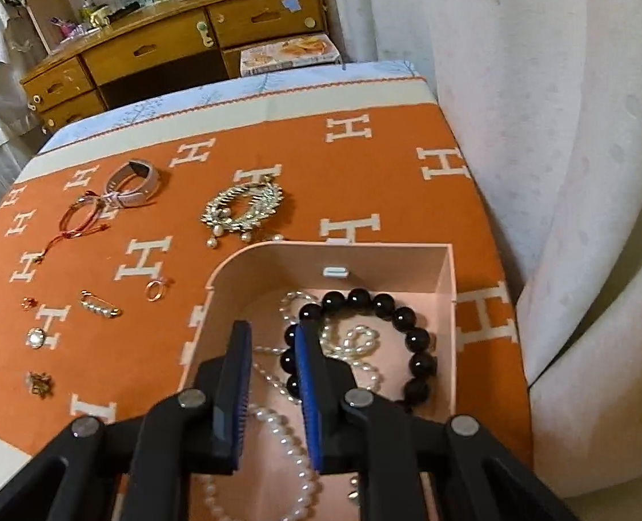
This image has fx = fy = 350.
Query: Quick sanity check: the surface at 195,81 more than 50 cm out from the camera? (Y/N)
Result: Y
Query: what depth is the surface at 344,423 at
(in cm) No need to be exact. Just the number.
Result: 8
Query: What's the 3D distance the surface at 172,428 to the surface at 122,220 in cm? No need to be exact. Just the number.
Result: 30
